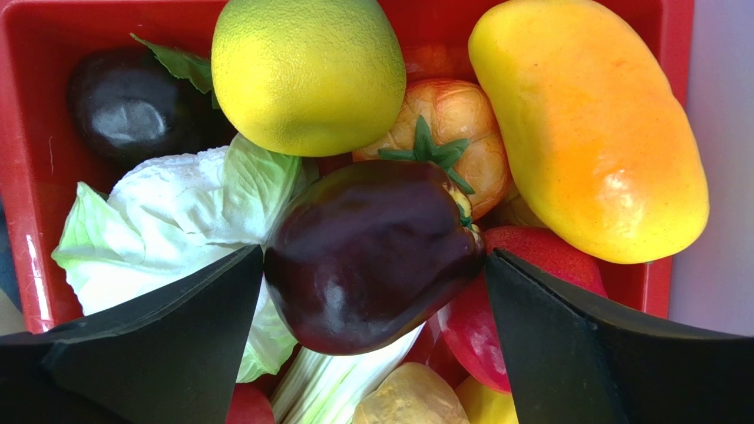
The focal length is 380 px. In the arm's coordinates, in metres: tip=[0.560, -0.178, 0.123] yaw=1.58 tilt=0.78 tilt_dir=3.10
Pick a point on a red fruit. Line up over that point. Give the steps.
Red fruit: pixel (532, 243)
Going straight down, the gripper lands at: (370, 254)
Error right in the picture ≈ 0.068 m
Error up in the picture ≈ 0.002 m
Picture right, in the arm's axes = (cos(yaw), sin(yaw)) = (cos(1.58), sin(1.58)) = (-0.009, 1.000)
Picture up, in the arm's axes = (-sin(yaw), cos(yaw)) = (-1.000, -0.009)
Move = error right × picture right + error up × picture up = 0.068 × (-0.009, 1.000) + 0.002 × (-1.000, -0.009) = (-0.003, 0.068) m
Goal = tip + move = (0.560, -0.178) + (-0.003, 0.068) = (0.557, -0.110) m
Distance to move = √((-0.003)² + 0.068²) = 0.068 m
Already lined up (within 0.02 m)? 0.068 ≥ 0.02, so no
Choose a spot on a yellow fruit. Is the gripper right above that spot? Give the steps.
Yellow fruit: pixel (310, 68)
Going straight down, the gripper lands at: (370, 254)
Error right in the picture ≈ -0.019 m
Error up in the picture ≈ 0.064 m
Picture right, in the arm's axes = (cos(yaw), sin(yaw)) = (cos(1.58), sin(1.58)) = (-0.009, 1.000)
Picture up, in the arm's axes = (-sin(yaw), cos(yaw)) = (-1.000, -0.009)
Move = error right × picture right + error up × picture up = -0.019 × (-0.009, 1.000) + 0.064 × (-1.000, -0.009) = (-0.064, -0.020) m
Goal = tip + move = (0.560, -0.178) + (-0.064, -0.020) = (0.496, -0.198) m
Distance to move = √((-0.064)² + (-0.020)²) = 0.067 m
Lined up (within 0.02 m)? 0.067 ≥ 0.02, so no
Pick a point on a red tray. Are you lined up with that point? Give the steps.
Red tray: pixel (53, 30)
Going straight down, the gripper lands at: (370, 254)
Error right in the picture ≈ -0.134 m
Error up in the picture ≈ 0.094 m
Picture right, in the arm's axes = (cos(yaw), sin(yaw)) = (cos(1.58), sin(1.58)) = (-0.009, 1.000)
Picture up, in the arm's axes = (-sin(yaw), cos(yaw)) = (-1.000, -0.009)
Move = error right × picture right + error up × picture up = -0.134 × (-0.009, 1.000) + 0.094 × (-1.000, -0.009) = (-0.093, -0.135) m
Goal = tip + move = (0.560, -0.178) + (-0.093, -0.135) = (0.467, -0.313) m
Distance to move = √((-0.093)² + (-0.135)²) = 0.164 m
Lined up (within 0.02 m)? 0.164 ≥ 0.02, so no
